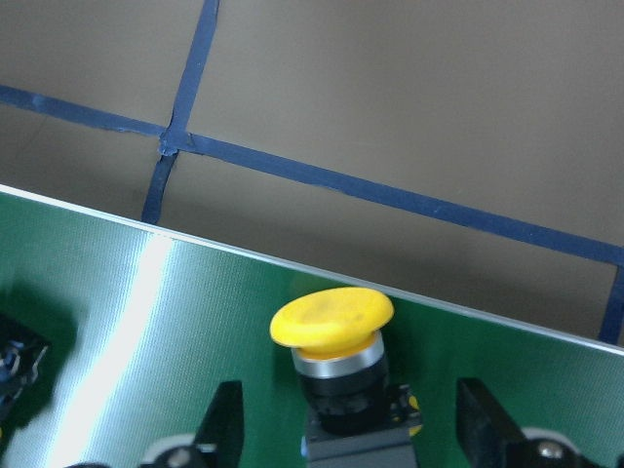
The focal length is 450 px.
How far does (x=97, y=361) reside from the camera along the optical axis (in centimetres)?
17.2

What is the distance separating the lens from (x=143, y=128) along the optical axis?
0.797ft

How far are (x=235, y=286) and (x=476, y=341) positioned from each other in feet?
0.296

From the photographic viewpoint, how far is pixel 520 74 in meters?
0.232

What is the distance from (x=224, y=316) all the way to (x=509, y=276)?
0.486ft

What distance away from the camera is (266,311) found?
0.168 metres

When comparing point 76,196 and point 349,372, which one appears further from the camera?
point 76,196

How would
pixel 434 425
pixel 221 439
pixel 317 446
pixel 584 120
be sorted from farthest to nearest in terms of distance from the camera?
pixel 584 120
pixel 434 425
pixel 317 446
pixel 221 439

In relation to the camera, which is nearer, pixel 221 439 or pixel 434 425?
pixel 221 439

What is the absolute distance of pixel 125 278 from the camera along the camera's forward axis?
0.172m

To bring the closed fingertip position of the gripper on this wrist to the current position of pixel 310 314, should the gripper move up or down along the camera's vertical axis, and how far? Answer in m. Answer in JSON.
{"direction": "up", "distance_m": 0.031}

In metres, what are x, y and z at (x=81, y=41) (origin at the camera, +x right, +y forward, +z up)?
(-0.126, 0.245, 0.104)

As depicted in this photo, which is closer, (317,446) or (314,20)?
(317,446)

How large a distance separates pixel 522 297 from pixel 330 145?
0.414 ft

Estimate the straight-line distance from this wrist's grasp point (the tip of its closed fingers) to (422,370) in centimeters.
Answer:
3.0

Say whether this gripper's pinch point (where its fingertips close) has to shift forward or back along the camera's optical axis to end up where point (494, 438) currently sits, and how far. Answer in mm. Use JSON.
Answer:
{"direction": "back", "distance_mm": 42}

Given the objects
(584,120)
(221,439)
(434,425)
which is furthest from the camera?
(584,120)

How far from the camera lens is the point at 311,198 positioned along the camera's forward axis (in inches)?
9.37

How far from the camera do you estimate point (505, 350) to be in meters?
0.164

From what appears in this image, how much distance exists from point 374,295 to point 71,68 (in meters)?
0.208

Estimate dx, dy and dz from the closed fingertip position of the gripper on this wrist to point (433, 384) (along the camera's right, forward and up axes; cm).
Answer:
(3.2, 0.6, 0.3)

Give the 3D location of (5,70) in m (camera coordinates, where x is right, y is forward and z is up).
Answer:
(-0.169, 0.247, 0.090)

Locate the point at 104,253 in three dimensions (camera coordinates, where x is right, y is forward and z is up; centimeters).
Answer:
(-7.9, 17.2, -0.7)

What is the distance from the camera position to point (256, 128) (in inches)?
9.44

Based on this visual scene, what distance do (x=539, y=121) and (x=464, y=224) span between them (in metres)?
0.065

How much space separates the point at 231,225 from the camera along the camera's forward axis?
240 mm

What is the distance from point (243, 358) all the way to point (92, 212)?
0.264ft
